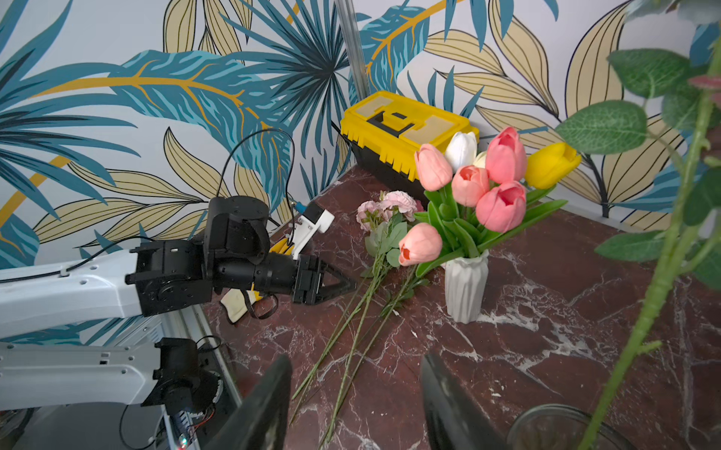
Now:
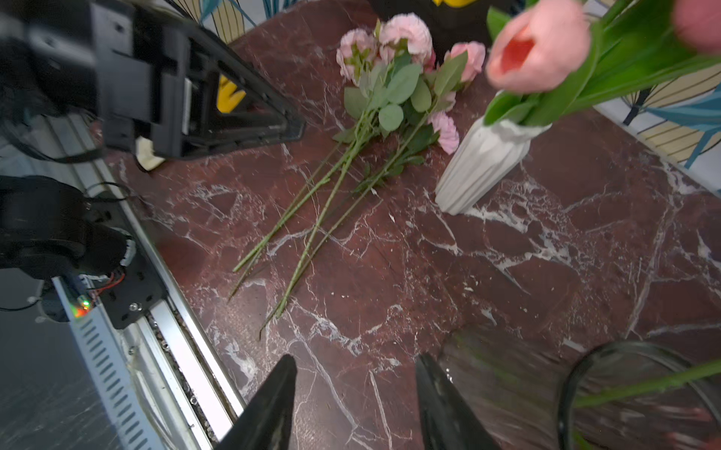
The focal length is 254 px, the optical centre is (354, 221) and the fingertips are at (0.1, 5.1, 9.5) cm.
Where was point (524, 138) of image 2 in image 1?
[475, 264]
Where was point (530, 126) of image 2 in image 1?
[473, 257]
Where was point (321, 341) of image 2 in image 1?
out of view
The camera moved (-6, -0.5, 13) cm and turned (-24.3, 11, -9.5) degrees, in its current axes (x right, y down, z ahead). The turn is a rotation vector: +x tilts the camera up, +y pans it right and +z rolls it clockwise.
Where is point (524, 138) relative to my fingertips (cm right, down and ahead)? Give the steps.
Same point in image 1: (475, 264)
Lens distortion: small
Without the rotation = (475, 264) rotated by (24.3, -11, 9.5) degrees = (420, 170)
Shift in x = 420 − 524 = -104 px
Pixels from centre = 420 − 354 = 66 px
Depth = (focal length × move right − pixels from centre × move ahead) / shift = (254 × (-6) − 66 × 13) / (-104) = (-1524 − 858) / (-104) = -2382 / (-104) = 22.9 cm
Right of the camera ≈ 15.4 cm
Down from the camera ≈ -7.0 cm
From the fingertips = (right, down, depth) − fingertips = (15.4, -7.0, 22.9) − (0.1, 5.1, 9.5) = (15.3, -12.1, 13.4) cm
Would the fingertips close on that exact spot? no
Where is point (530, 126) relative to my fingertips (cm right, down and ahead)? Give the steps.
Same point in image 1: (473, 257)
Lens distortion: small
Without the rotation = (473, 257) rotated by (24.3, -11, 9.5) degrees = (421, 163)
Shift in x = 421 − 530 = -109 px
Pixels from centre = 421 − 354 = 67 px
Depth = (focal length × move right − pixels from centre × move ahead) / shift = (254 × (-6) − 67 × 13) / (-109) = (-1524 − 871) / (-109) = -2395 / (-109) = 22.0 cm
Right of the camera ≈ 15.3 cm
Down from the camera ≈ -7.7 cm
From the fingertips = (right, down, depth) − fingertips = (15.3, -7.7, 22.0) − (0.1, 5.1, 9.5) = (15.2, -12.8, 12.5) cm
Would the fingertips close on that exact spot? no
